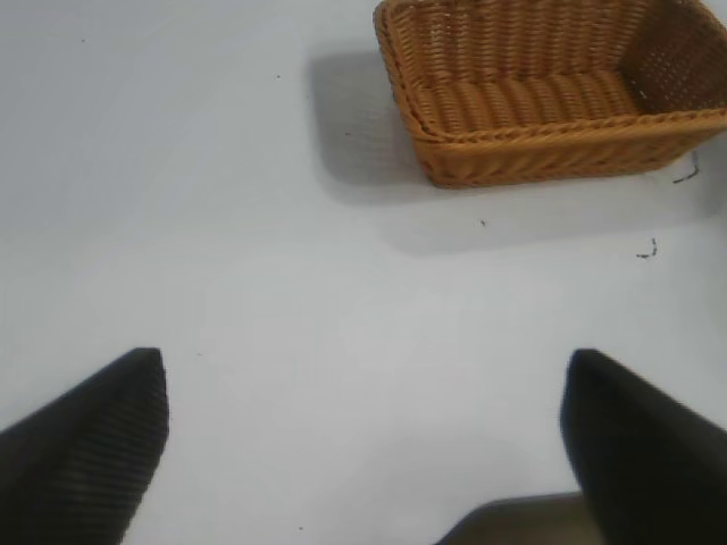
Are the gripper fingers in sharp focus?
No, they're blurry
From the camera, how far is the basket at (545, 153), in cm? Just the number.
39.6
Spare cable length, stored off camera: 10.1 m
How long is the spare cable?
10.1 m
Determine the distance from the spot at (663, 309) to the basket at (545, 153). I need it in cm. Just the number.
12.7
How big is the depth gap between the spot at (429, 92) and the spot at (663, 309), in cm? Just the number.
11.1
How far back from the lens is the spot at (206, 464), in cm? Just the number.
32.1
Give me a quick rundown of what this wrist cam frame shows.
A brown woven basket sits on a white surface near the top right, and it looks empty. The surface has a few small dark marks or bits on it. Two blurry dark gripper fingers come in from the lower left and lower right corners.
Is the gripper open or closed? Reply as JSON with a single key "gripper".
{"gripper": "open"}
